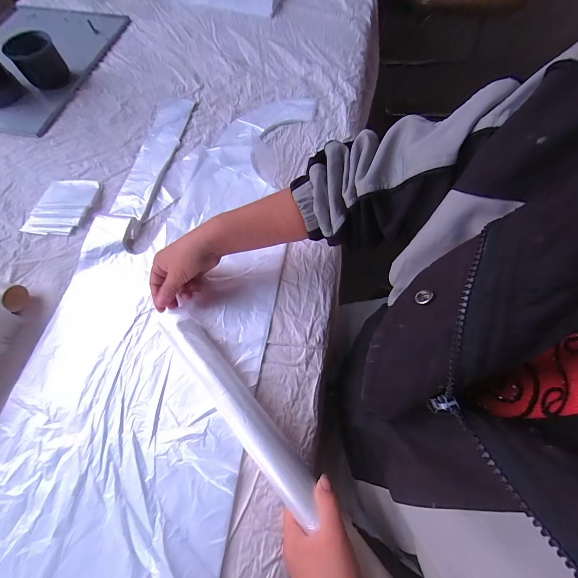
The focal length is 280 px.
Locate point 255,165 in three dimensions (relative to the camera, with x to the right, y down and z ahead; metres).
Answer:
(-0.060, -0.220, 0.497)

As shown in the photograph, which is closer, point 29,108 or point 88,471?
point 88,471

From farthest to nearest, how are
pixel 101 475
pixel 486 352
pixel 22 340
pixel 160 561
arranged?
pixel 22 340 > pixel 101 475 > pixel 160 561 > pixel 486 352

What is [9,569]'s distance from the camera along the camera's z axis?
285 millimetres

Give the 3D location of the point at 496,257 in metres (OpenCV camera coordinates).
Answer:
(0.106, -0.016, 0.142)

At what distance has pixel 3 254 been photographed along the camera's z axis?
0.448m

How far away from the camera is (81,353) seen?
0.381m

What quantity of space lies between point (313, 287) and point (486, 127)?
265 millimetres

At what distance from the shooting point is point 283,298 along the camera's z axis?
1.341 ft

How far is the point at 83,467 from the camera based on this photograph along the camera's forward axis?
32.4 centimetres

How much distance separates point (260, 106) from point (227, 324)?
1.504ft

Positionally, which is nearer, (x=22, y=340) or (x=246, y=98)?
(x=22, y=340)

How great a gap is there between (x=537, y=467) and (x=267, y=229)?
30.8 cm

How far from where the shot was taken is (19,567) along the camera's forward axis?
28.5 cm

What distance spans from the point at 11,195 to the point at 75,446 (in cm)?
45.8

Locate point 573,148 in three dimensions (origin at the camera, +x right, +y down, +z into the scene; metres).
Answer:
(0.155, -0.077, 0.152)

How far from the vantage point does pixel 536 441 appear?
13.2 cm

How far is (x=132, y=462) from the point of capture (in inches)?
12.84

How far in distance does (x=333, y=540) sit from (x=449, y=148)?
343mm

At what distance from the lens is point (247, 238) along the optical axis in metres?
0.358

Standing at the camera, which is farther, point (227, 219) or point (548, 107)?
point (227, 219)

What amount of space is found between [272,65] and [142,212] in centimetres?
44.8

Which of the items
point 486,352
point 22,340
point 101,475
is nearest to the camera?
point 486,352
